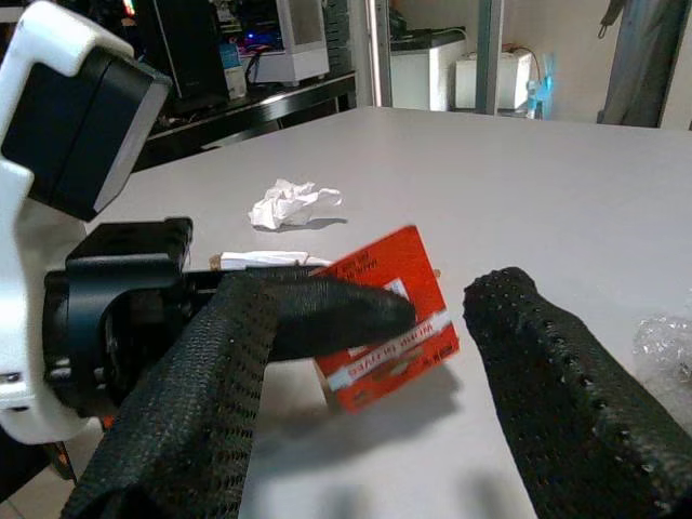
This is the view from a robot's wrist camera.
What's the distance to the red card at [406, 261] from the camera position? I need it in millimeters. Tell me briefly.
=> The red card at [406, 261] sits 174 millimeters from the camera.
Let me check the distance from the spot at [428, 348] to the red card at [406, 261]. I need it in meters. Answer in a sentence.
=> A straight line from the spot at [428, 348] to the red card at [406, 261] would be 0.048 meters long.
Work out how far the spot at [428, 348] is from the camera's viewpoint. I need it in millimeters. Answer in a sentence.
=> The camera sees the spot at [428, 348] at a depth of 198 millimeters.
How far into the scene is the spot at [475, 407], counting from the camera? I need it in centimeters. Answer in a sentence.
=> From where the picture was taken, the spot at [475, 407] is about 20.8 centimeters away.
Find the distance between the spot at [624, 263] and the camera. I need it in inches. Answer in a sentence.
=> The z-distance from the camera to the spot at [624, 263] is 12.0 inches.
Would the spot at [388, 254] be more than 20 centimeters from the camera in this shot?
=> No
